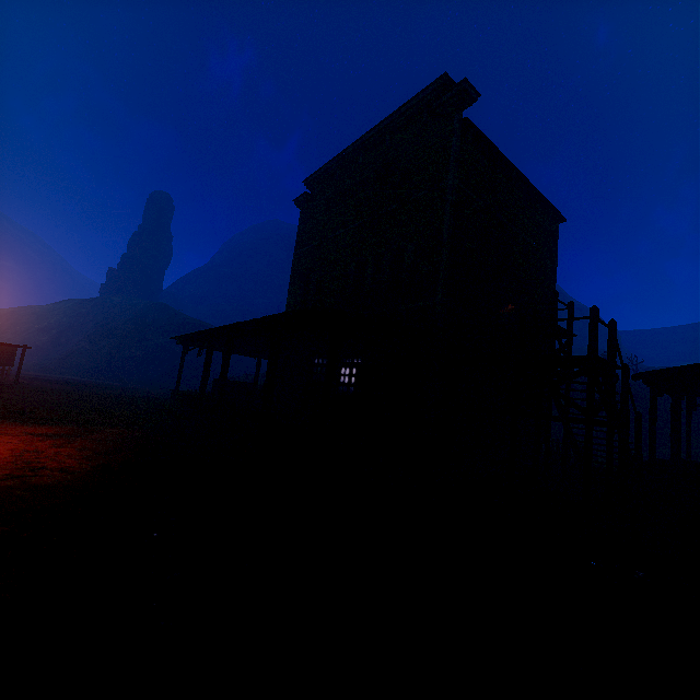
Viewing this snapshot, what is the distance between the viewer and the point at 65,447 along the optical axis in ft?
24.4

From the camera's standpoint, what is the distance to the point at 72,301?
6638cm

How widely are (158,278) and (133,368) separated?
4216 cm

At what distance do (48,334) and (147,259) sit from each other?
30.8 meters

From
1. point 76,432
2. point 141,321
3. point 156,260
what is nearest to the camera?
point 76,432

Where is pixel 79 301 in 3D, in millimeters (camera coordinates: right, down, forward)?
(-48654, -8748, 62906)

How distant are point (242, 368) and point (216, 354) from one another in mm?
4069

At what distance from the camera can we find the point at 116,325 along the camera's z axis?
51.0m

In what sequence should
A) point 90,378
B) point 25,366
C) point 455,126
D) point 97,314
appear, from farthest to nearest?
point 97,314
point 25,366
point 90,378
point 455,126

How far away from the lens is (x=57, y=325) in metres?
56.1

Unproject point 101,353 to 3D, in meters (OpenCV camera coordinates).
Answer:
(-32.26, 0.50, 45.38)

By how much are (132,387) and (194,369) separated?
14.0 metres

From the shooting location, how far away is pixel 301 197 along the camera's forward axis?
1881 cm

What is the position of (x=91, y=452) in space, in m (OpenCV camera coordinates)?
(-5.39, 2.13, 7.29)

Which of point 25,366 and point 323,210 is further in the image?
point 25,366

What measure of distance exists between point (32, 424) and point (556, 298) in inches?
618

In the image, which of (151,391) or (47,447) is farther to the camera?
(151,391)

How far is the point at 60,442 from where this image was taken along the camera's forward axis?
7828 millimetres

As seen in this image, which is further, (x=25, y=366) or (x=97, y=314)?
(x=97, y=314)

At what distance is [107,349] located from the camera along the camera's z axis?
46.1 metres

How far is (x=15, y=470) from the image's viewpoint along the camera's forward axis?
5.61 metres

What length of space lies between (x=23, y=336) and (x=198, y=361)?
2922 centimetres

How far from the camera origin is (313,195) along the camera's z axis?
18.4 metres
